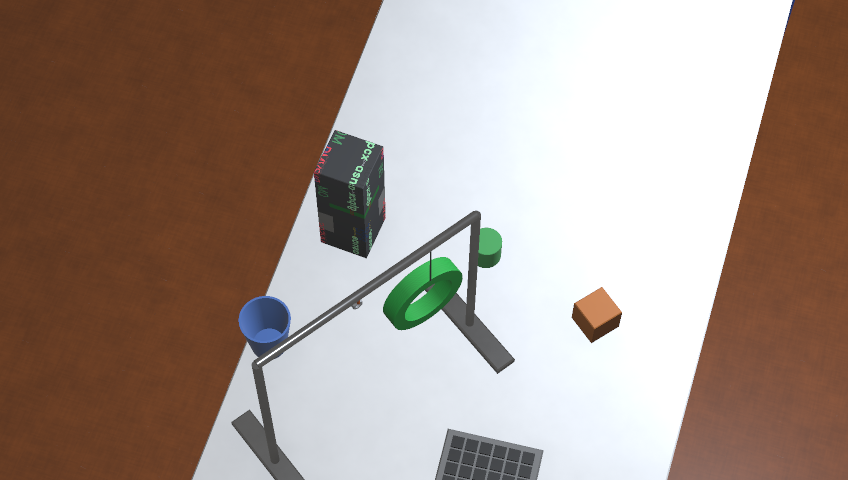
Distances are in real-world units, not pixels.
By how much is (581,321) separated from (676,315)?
0.453 feet

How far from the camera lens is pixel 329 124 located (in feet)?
11.477

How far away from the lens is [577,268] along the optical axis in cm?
244.4

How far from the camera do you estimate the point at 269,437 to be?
7.251 ft

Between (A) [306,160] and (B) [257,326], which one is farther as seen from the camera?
(A) [306,160]

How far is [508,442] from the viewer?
230.6 cm

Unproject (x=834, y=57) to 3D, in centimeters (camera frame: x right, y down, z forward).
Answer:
(84.3, -37.5, 358.0)

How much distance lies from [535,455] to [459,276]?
0.265 m

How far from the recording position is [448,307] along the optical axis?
7.878 feet

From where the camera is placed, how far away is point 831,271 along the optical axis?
3344 millimetres

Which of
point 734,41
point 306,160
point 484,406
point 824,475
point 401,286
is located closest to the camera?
point 401,286

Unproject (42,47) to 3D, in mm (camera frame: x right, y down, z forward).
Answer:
(-785, -396, 3584)

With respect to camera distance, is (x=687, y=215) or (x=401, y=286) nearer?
(x=401, y=286)

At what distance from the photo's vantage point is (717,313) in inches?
129.94

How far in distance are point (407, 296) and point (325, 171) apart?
8.74 inches

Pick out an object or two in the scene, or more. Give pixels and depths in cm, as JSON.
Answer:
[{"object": "box", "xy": [350, 193], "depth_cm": 230.2}]

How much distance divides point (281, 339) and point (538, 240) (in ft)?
1.324

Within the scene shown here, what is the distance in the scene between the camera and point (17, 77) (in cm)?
354.9
